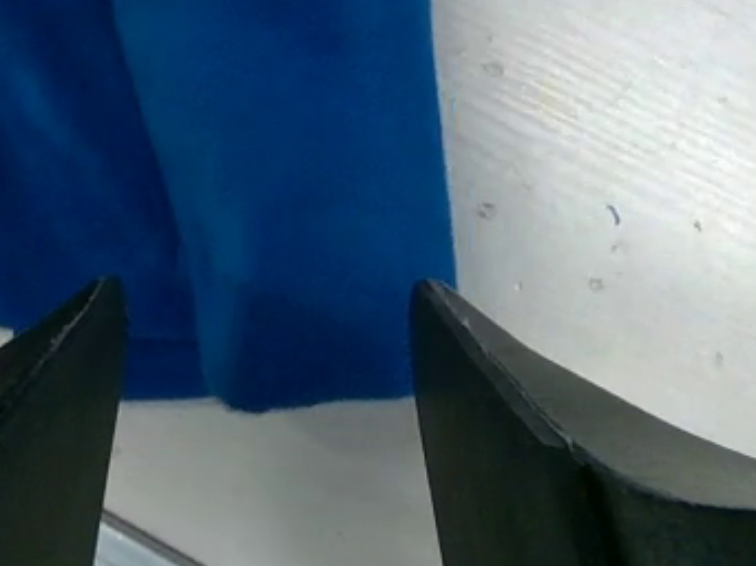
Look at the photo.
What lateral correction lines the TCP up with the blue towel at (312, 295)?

right by 9 millimetres

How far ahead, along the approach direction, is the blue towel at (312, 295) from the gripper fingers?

around 11 millimetres

